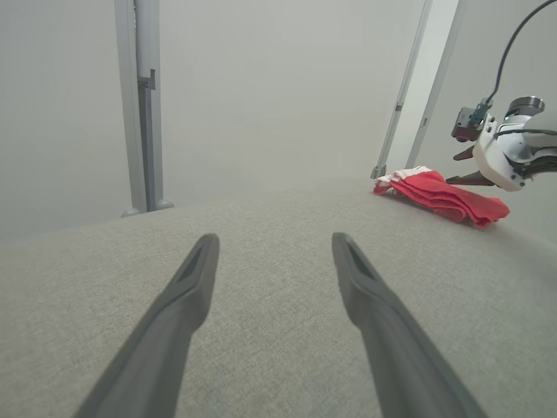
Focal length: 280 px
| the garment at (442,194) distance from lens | 399 millimeters |
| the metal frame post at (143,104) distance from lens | 535 millimeters |
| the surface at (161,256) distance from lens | 224 millimeters |
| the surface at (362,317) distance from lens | 76 millimeters |
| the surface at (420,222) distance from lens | 365 millimeters |
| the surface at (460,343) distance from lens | 180 millimeters |
